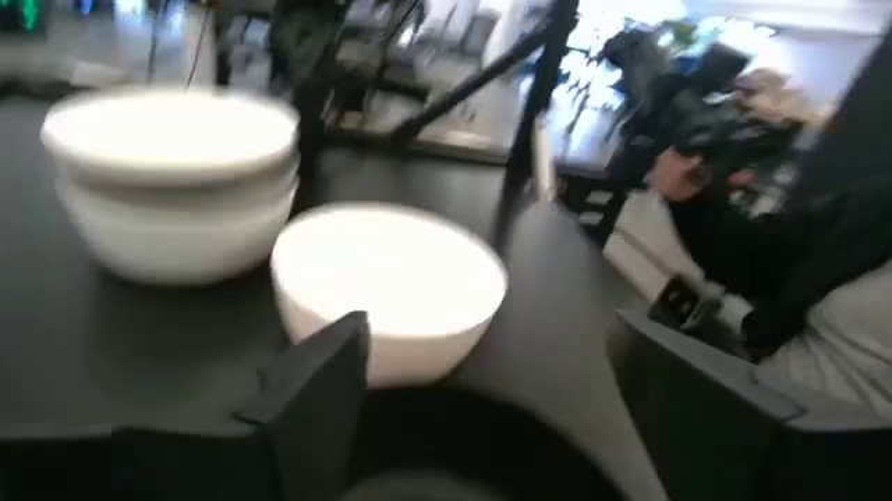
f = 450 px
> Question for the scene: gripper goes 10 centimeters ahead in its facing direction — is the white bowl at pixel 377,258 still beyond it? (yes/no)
yes
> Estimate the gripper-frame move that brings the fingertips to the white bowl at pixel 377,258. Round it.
7 centimeters to the left, 8 centimeters down, 27 centimeters forward
